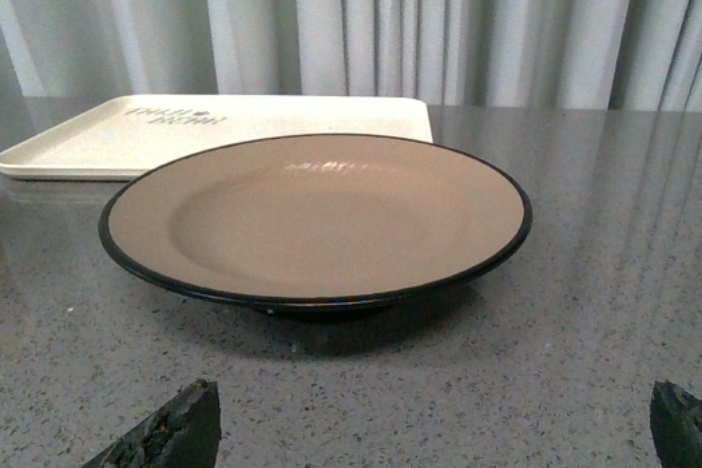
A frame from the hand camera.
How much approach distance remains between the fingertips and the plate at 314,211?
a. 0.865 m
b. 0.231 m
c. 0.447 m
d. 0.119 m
b
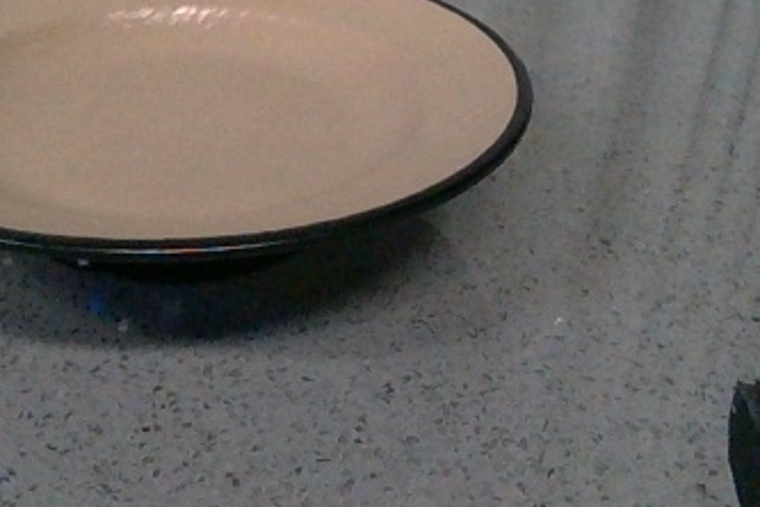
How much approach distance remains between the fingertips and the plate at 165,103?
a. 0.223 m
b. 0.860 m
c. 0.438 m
a
